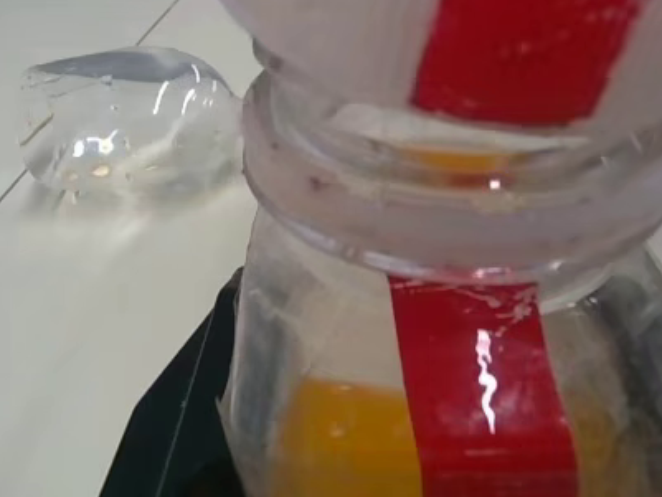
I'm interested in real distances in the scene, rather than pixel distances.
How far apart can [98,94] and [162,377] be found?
0.260 meters

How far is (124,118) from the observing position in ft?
0.982

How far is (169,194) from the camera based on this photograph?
326mm

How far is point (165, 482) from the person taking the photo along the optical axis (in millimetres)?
60

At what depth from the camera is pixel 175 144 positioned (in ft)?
0.996

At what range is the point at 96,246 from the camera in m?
0.299

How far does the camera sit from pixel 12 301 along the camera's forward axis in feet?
0.904

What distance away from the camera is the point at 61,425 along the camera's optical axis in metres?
0.227

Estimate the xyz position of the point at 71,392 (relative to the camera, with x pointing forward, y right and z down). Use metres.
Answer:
(0.237, -0.091, 0.051)

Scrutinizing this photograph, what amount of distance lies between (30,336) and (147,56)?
0.444 ft

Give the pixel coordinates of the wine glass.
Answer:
(129,121)

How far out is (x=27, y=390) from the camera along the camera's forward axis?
0.786 feet

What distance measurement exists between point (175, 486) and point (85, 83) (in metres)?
0.279

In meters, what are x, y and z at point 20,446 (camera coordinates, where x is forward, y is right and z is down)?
(0.222, -0.102, 0.065)

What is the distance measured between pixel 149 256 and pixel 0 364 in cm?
7.2
